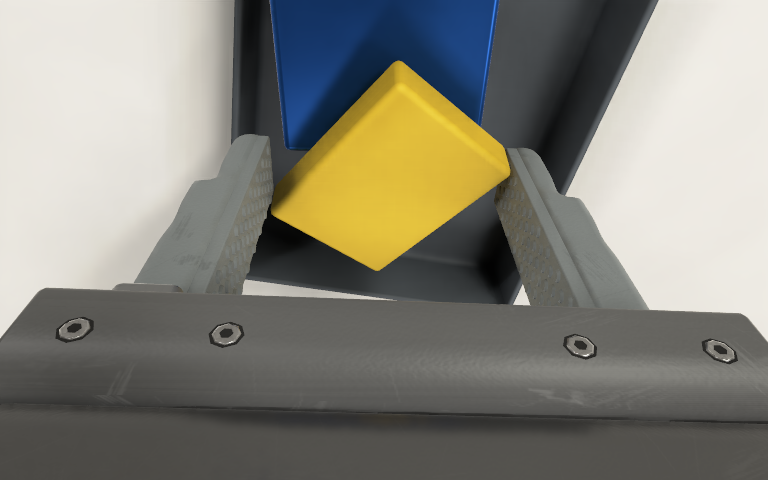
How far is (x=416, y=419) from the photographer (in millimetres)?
62

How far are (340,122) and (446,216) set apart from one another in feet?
0.142

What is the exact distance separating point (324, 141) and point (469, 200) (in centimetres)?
4.6

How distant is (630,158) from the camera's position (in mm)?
230

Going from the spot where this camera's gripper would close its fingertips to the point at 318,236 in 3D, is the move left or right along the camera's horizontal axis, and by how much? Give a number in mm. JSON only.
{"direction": "left", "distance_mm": 22}

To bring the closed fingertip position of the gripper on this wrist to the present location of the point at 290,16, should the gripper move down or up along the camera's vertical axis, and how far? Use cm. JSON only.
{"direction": "up", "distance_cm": 3.6}

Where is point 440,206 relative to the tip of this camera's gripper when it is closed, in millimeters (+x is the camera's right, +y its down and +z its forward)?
(16, 12, -8)

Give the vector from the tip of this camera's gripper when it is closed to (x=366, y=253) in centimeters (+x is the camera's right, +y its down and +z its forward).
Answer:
(-0.7, 2.7, 0.8)

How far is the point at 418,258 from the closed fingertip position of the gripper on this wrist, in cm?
10.1

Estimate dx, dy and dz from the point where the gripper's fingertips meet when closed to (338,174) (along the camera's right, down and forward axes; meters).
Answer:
(-0.014, 0.004, -0.018)

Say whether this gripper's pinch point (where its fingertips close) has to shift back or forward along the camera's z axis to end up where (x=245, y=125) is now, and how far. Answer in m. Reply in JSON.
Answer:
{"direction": "forward", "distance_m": 0.031}

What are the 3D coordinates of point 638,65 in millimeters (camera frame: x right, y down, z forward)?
(103, -71, 205)

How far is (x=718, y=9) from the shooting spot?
7.61 inches

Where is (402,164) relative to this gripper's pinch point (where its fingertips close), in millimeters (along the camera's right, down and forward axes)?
(4, 1, -20)

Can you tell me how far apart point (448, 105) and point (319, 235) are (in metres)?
0.058

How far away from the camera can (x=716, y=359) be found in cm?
7.3

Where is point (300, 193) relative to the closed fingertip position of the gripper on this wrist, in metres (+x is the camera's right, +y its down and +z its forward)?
(-0.025, 0.009, -0.012)

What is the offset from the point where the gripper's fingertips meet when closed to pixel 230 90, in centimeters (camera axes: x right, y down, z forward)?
(-6.4, -3.9, 4.7)

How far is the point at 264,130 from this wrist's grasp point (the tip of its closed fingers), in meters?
0.079

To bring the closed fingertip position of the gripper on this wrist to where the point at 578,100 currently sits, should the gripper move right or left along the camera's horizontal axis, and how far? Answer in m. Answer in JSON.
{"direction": "right", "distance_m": 0.074}
